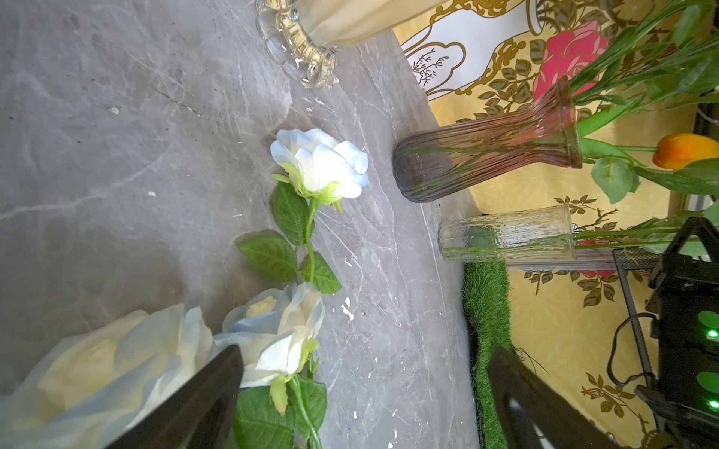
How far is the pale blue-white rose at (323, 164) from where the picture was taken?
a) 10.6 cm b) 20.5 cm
b
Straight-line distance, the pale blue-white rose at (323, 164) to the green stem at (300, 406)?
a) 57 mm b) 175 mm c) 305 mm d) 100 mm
b
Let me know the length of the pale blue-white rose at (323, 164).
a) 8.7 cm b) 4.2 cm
a
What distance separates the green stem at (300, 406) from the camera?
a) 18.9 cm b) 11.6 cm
a
